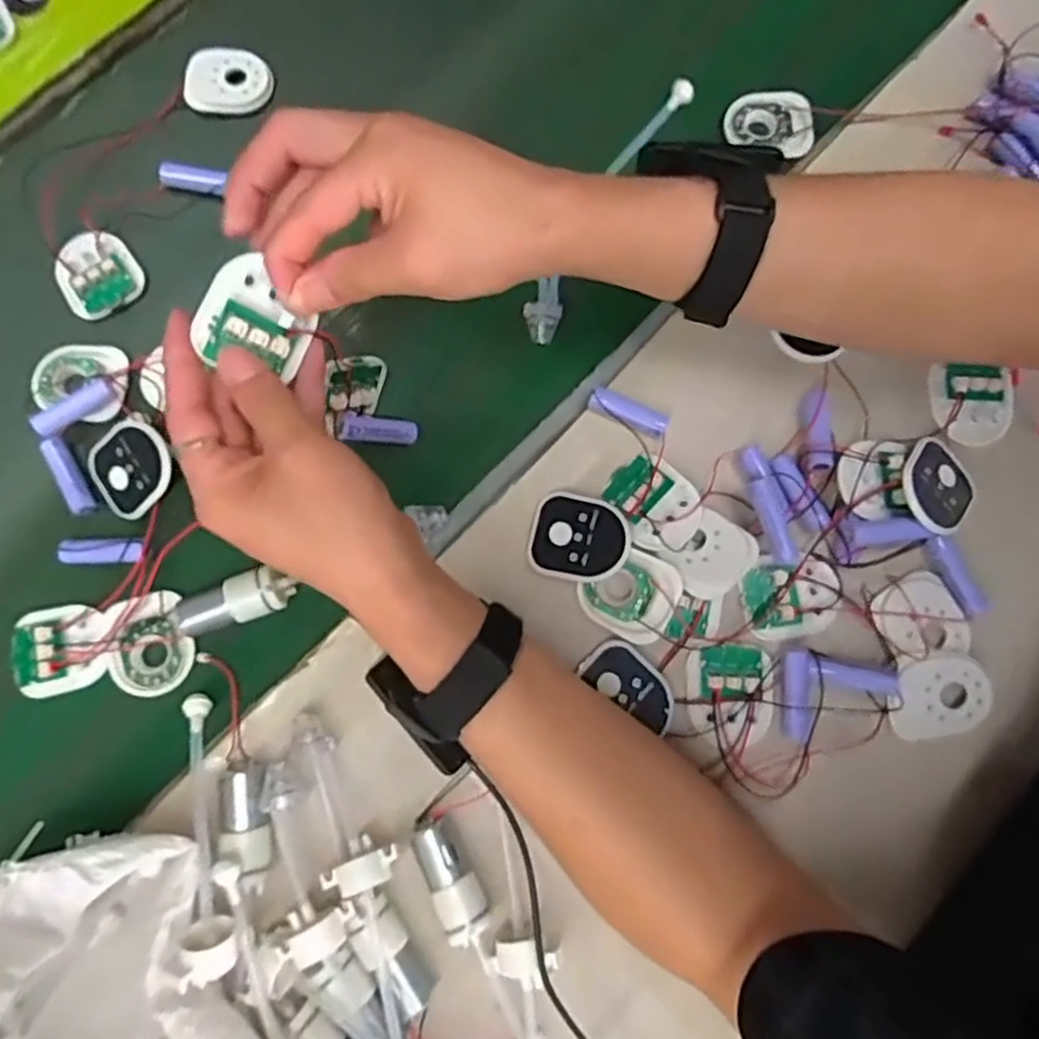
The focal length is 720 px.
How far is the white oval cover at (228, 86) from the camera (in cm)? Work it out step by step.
Endpoints: (183, 81), (275, 81)
Real size ≈ 6.3 cm
Size in the image = 275 - 183 = 92 px
Depth = focal length * real size / size in the image = 720 * 6.3 / 92 = 49.3 cm
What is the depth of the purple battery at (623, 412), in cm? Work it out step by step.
Endpoints: (591, 394), (667, 429)
Real size ≈ 5.0 cm
Size in the image = sqrt((667 - 591)^2 + (429 - 394)^2) = 84 px
Depth = focal length * real size / size in the image = 720 * 5.0 / 84 = 42.9 cm
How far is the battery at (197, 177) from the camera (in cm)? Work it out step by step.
Endpoints: (157, 172), (225, 185)
Real size ≈ 4.6 cm
Size in the image = sqrt((225 - 157)^2 + (185 - 172)^2) = 69 px
Depth = focal length * real size / size in the image = 720 * 4.6 / 69 = 48.0 cm
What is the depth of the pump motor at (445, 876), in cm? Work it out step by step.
Endpoints: (417, 826), (469, 944)
Real size ≈ 6.8 cm
Size in the image = sqrt((469 - 417)^2 + (944 - 826)^2) = 129 px
Depth = focal length * real size / size in the image = 720 * 6.8 / 129 = 38.0 cm
